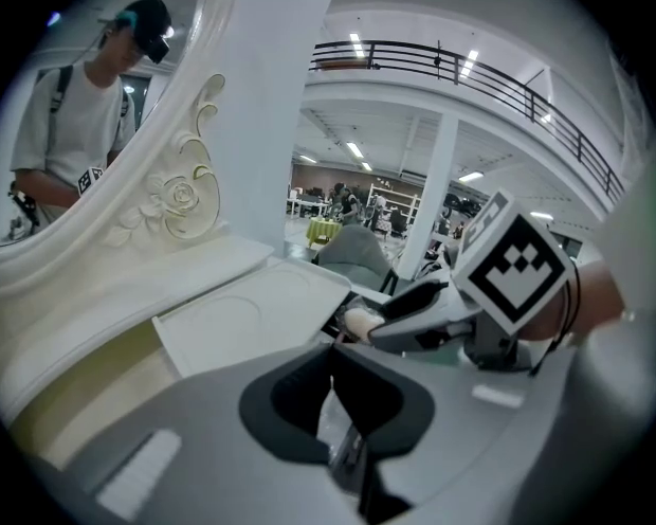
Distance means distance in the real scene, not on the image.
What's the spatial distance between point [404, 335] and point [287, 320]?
129 millimetres.
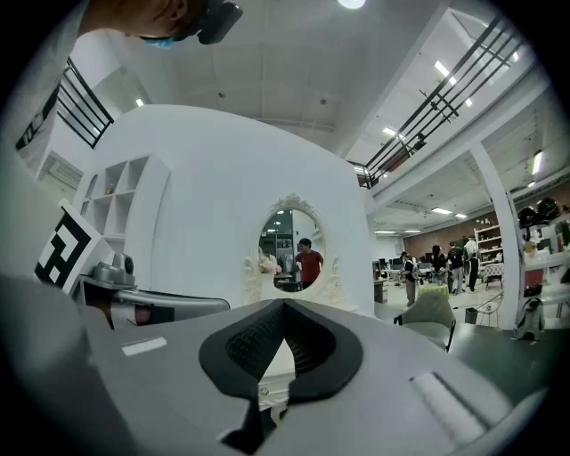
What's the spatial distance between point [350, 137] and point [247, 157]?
4383 millimetres.
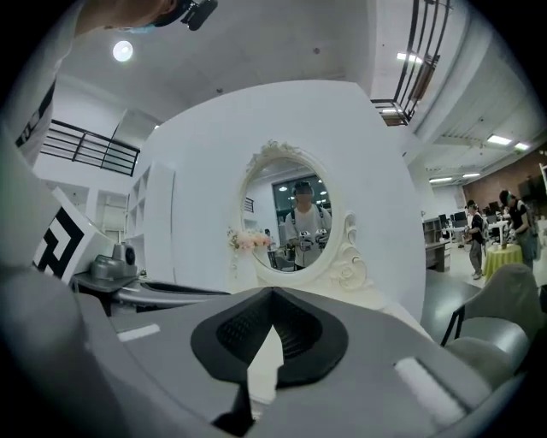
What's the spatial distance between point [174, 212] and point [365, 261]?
1411 millimetres.
